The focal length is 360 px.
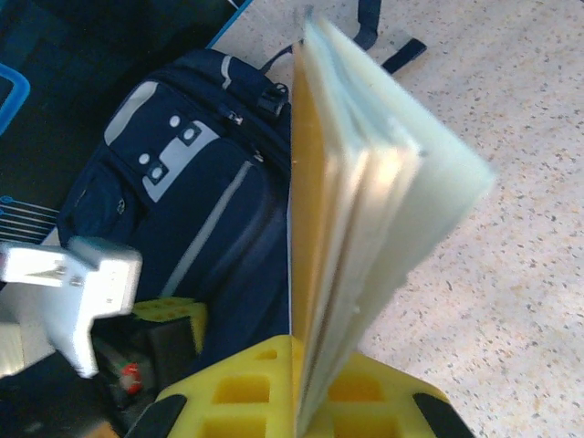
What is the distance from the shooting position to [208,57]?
0.432m

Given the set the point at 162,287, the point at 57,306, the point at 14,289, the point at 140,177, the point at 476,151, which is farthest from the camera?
the point at 14,289

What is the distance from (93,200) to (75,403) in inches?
13.02

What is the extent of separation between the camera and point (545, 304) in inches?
9.61

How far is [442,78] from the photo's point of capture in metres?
0.318

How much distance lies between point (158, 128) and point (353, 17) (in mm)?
263

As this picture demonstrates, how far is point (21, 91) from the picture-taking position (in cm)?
49.2

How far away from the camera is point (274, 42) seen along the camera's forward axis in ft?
1.473

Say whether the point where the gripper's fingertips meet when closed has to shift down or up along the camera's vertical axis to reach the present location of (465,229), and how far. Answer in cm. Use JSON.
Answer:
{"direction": "up", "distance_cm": 2.9}

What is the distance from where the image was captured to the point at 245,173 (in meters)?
0.327

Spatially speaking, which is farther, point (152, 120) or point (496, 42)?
point (152, 120)

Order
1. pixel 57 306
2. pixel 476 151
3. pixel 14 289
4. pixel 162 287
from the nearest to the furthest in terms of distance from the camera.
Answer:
pixel 57 306
pixel 476 151
pixel 162 287
pixel 14 289

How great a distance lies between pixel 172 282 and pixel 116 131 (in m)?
0.256

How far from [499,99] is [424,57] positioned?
83 mm

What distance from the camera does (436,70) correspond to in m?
0.322

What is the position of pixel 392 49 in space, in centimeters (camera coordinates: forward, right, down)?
(35.2, 9.9, -17.2)

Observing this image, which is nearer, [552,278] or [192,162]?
[552,278]

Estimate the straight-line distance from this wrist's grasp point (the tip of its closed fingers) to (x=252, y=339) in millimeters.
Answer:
217

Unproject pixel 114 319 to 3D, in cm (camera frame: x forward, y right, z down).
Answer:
(24.6, -12.4, 6.7)

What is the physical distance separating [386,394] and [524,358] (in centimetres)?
23.9

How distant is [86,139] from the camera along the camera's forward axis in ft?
1.927

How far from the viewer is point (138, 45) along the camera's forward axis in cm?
50.7

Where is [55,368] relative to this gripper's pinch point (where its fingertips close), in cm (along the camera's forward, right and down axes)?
(11.9, -14.4, 5.3)

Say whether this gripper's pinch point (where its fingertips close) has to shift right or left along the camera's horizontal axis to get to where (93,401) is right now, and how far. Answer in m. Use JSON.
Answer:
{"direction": "left", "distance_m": 0.120}

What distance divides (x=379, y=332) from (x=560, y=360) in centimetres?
12.5

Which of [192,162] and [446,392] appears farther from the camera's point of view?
[192,162]

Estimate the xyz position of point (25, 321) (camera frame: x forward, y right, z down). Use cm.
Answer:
(66.8, -50.7, 18.7)
